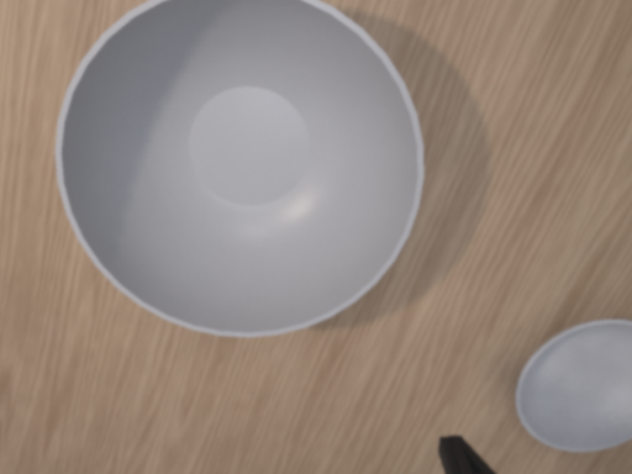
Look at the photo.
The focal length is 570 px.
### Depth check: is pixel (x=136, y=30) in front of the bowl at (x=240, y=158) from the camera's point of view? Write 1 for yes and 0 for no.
1

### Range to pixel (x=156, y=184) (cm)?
33.7

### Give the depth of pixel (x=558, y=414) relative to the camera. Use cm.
42.3

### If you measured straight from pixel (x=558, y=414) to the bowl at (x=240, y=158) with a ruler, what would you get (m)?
0.295

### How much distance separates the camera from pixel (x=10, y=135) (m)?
0.337

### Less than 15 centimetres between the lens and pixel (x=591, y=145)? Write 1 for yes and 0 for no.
0

